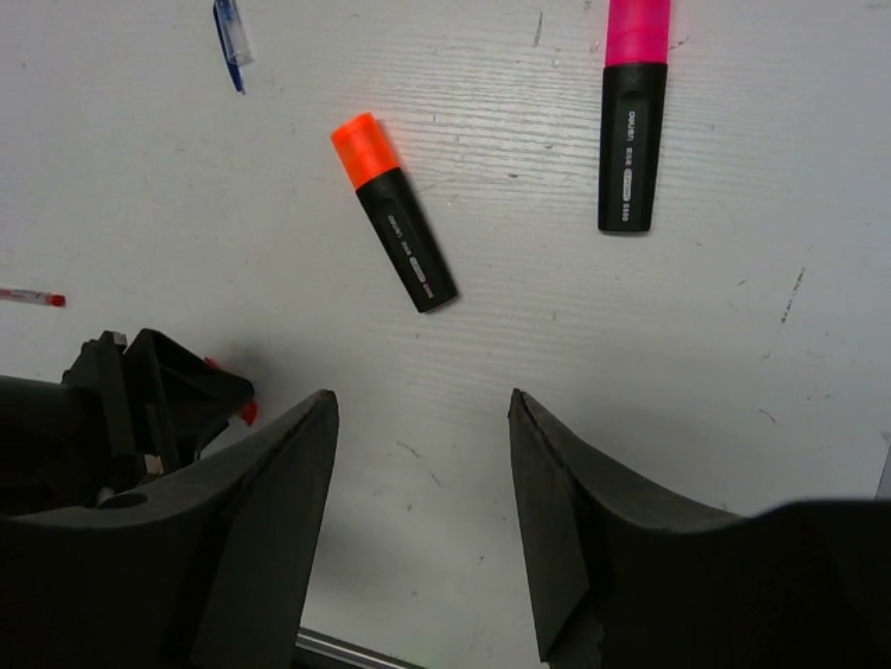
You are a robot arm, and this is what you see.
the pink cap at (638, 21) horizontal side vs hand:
right
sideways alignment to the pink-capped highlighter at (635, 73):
right by 8.9cm
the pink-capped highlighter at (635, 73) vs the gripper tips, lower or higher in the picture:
higher
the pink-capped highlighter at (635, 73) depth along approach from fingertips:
16.3cm
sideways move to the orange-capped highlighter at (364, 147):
left by 3.7cm
